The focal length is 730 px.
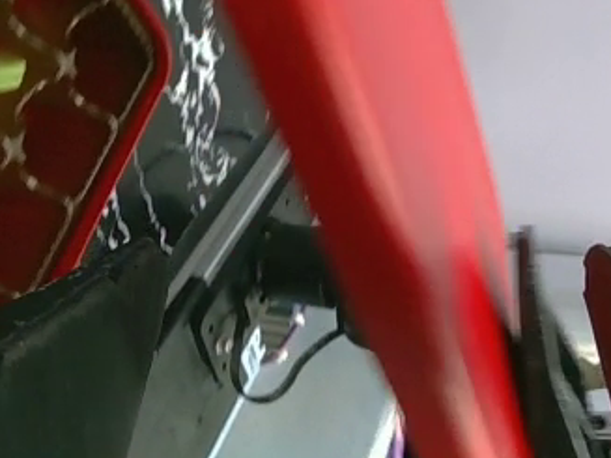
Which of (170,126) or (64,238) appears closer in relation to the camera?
(64,238)

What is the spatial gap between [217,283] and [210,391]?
0.260ft

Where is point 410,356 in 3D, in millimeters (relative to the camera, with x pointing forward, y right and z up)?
(129, 18, -22)

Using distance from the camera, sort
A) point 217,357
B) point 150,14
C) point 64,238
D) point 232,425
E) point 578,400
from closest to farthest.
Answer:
1. point 578,400
2. point 64,238
3. point 150,14
4. point 217,357
5. point 232,425

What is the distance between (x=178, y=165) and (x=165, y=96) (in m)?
0.048

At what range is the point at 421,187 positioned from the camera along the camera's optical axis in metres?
0.131

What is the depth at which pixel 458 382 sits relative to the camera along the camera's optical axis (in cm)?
13.3

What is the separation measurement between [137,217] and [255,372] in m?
0.215

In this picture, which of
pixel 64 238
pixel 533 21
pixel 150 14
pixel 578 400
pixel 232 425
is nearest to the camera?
pixel 578 400

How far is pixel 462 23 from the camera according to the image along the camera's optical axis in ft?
2.363

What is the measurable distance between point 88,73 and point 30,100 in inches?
1.38

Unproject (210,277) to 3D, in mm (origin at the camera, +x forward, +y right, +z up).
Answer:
(529, -66, -33)

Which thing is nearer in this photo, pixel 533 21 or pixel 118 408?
pixel 118 408

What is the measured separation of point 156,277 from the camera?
14.1 centimetres

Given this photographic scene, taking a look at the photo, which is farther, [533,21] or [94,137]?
[533,21]

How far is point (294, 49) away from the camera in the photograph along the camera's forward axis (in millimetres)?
96

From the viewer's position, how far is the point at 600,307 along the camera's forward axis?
13.2cm

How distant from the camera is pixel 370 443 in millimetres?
976

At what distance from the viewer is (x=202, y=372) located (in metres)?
0.535

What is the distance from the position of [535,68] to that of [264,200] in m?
0.336

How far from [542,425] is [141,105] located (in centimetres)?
23.0

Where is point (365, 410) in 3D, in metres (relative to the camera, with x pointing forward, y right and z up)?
(0.932, 0.077, -0.225)

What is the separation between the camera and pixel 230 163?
54.2cm
